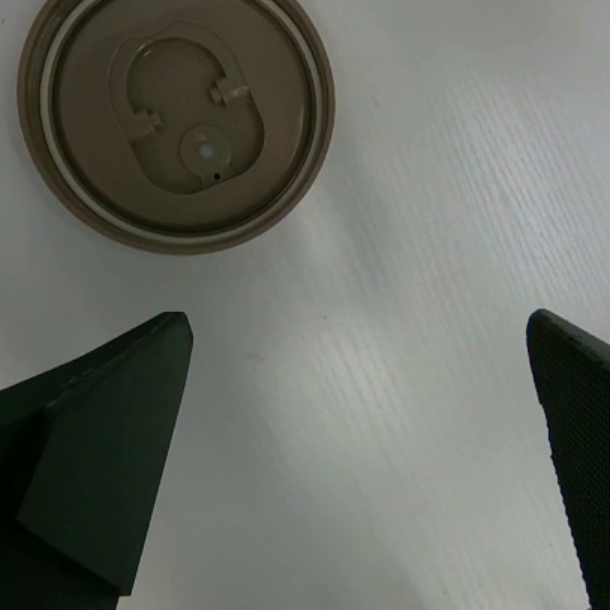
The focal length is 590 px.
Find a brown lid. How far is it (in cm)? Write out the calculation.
Pixel: (177, 96)
Opposite edges: (20, 98), (333, 98)
Size in pixels = 333 - 20 = 313 px
True size ≈ 11.8 cm
Depth = focal length × true size / size in pixels = 590 × 11.8 / 313 = 22.2 cm
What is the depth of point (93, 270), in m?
0.236
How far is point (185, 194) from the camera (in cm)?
23.3
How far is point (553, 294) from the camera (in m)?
0.270
